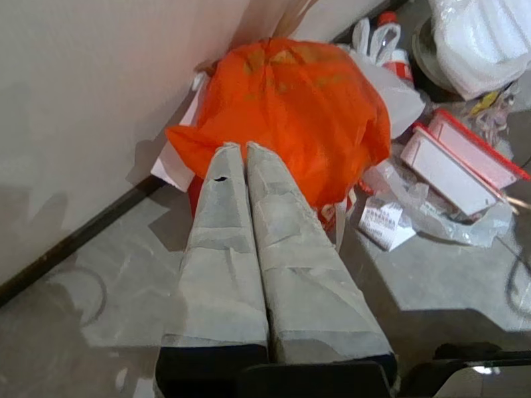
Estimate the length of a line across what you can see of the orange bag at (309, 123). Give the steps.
True span ≈ 19.7 cm
Opposite edges: (230, 51), (362, 172)
Apparent span = √((362 - 230)² + (172 - 51)²) = 179 px
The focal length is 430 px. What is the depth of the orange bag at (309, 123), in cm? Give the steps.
Distance = focal length × true span / apparent span = 430 × 19.7 / 179 = 47.3 cm
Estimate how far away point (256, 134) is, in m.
0.426
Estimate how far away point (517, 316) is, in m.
0.670
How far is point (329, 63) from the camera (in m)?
0.471
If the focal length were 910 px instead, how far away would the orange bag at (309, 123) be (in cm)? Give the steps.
Distance = focal length × true span / apparent span = 910 × 19.7 / 179 = 100.2 cm
